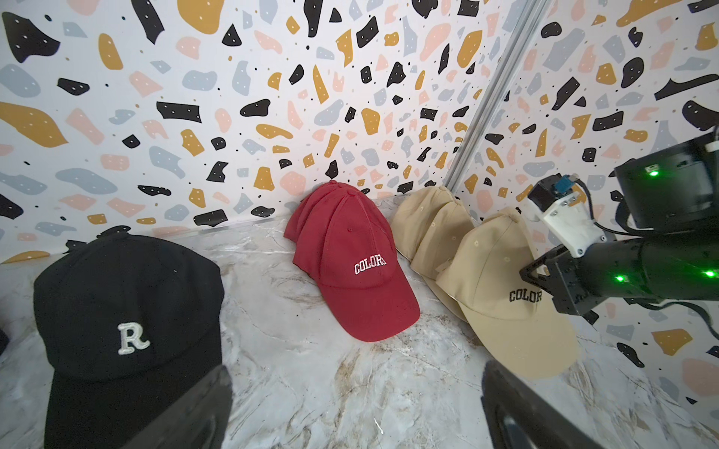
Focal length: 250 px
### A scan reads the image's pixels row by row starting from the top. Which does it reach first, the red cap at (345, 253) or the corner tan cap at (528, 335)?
the red cap

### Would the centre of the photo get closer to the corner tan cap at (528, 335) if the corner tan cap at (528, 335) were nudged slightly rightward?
no

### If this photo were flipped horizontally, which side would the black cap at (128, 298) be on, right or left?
right

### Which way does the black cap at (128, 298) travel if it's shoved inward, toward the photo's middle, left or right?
right

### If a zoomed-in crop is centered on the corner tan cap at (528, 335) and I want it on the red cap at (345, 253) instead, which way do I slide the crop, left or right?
left

